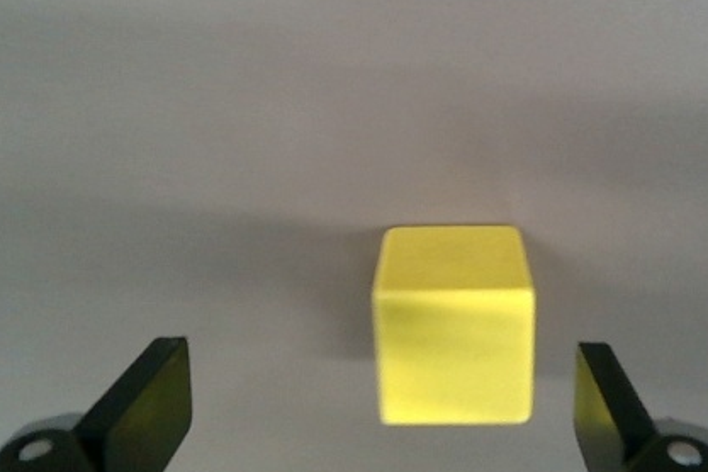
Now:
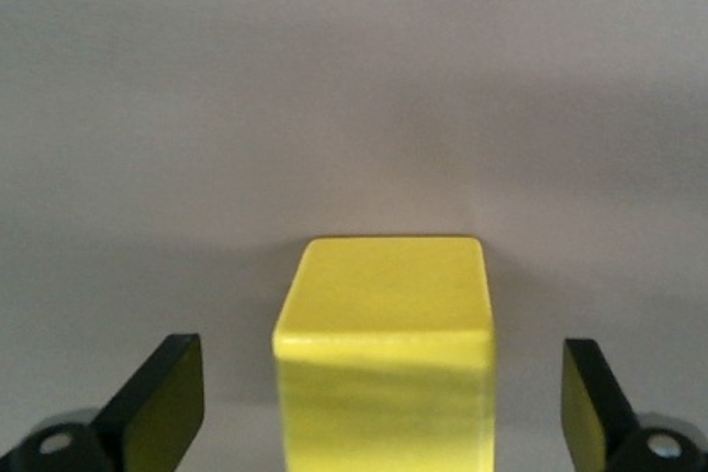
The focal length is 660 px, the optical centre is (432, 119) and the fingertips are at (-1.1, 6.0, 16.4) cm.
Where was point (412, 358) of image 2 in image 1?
[473, 307]
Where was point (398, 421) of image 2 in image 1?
[462, 357]
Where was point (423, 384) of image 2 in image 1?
[481, 328]
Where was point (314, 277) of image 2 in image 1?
[396, 253]
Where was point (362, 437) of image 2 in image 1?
[436, 368]
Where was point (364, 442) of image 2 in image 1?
[438, 372]
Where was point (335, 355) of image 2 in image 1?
[417, 307]
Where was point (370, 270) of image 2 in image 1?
[436, 248]
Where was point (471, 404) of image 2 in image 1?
[516, 344]
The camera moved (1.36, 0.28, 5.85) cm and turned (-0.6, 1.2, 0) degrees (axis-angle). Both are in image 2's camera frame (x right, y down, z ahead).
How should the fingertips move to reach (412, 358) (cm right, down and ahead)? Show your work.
Match in image 1: (473, 307)
Lens distortion: small
Without the rotation = (473, 307) rotated by (0.6, -1.2, 0) degrees = (459, 299)
Shift in y = 299 - 358 = -59 px
Pixels from centre = 299 - 119 = 180 px
Depth = (focal length × move down - pixels from centre × move ahead) / shift = (660 × 0.28 - 180 × 5.85) / (-59) = (184.8 - 1053) / (-59) = -868.2 / (-59) = 14.7 cm
Right of the camera = (x - centre x) × depth / focal length = (412 - 432) × 14.7 / 660 = -0.4 cm
Down from the camera = (y - centre y) × depth / focal length = (358 - 119) × 14.7 / 660 = 5.3 cm
Offset = (right, down, depth) - fingertips = (-0.4, 5.3, 14.7) - (-1.1, 6.0, 16.4) = (0.7, -0.7, -1.7) cm
Between the fingers? yes
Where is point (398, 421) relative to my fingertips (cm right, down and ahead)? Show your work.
Match in image 1: (462, 357)
Lens distortion: small
Without the rotation = (462, 357) rotated by (0.6, -1.2, 0) degrees = (448, 349)
Shift in y = 349 - 421 = -72 px
Pixels from centre = 349 - 119 = 230 px
Depth = (focal length × move down - pixels from centre × move ahead) / shift = (660 × 0.28 - 230 × 5.85) / (-72) = (184.8 - 1345.5) / (-72) = -1160.7 / (-72) = 16.1 cm
Right of the camera = (x - centre x) × depth / focal length = (398 - 432) × 16.1 / 660 = -0.8 cm
Down from the camera = (y - centre y) × depth / focal length = (421 - 119) × 16.1 / 660 = 7.4 cm
Offset = (right, down, depth) - fingertips = (-0.8, 7.4, 16.1) - (-1.1, 6.0, 16.4) = (0.3, 1.4, -0.3) cm
Between the fingers? maybe
